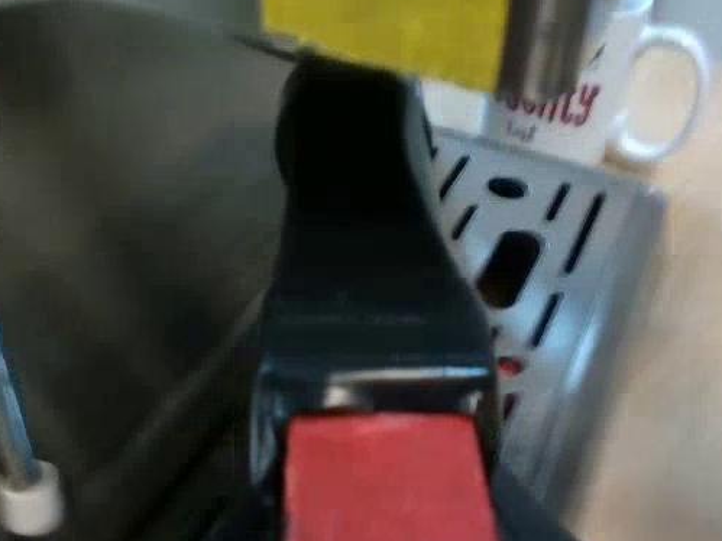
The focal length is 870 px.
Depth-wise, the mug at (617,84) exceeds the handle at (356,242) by 38.2cm.
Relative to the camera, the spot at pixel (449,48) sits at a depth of 7.5cm.
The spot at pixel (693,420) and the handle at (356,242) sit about 30.6cm from each other.
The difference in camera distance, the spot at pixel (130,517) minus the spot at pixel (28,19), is 7.2cm.
